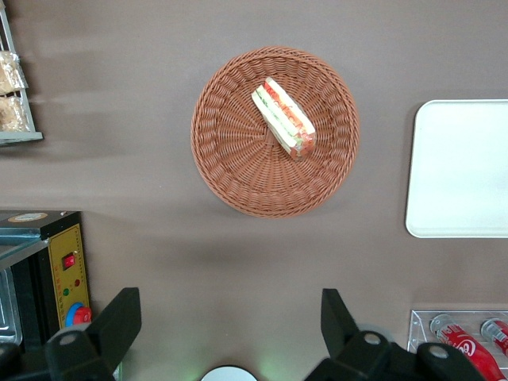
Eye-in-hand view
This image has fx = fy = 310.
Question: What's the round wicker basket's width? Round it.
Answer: The round wicker basket measures 29 centimeters across.

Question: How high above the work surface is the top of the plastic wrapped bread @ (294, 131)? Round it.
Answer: The top of the plastic wrapped bread @ (294, 131) is 13 centimeters above the work surface.

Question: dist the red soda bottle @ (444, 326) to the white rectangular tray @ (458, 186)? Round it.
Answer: A string stretched from the red soda bottle @ (444, 326) to the white rectangular tray @ (458, 186) would measure 30 centimeters.

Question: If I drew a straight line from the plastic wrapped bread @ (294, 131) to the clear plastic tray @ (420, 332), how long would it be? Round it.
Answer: The distance separating the plastic wrapped bread @ (294, 131) and the clear plastic tray @ (420, 332) is roughly 53 centimeters.

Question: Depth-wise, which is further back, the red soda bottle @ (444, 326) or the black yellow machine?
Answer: Of the red soda bottle @ (444, 326) and the black yellow machine, the one sitting further away is the red soda bottle.

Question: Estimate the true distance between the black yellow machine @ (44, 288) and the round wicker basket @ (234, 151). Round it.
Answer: The distance from the black yellow machine @ (44, 288) to the round wicker basket @ (234, 151) is 41 centimeters.

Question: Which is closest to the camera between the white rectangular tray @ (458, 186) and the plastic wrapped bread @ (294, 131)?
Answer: Between the white rectangular tray @ (458, 186) and the plastic wrapped bread @ (294, 131), the one closer to the camera is the plastic wrapped bread.

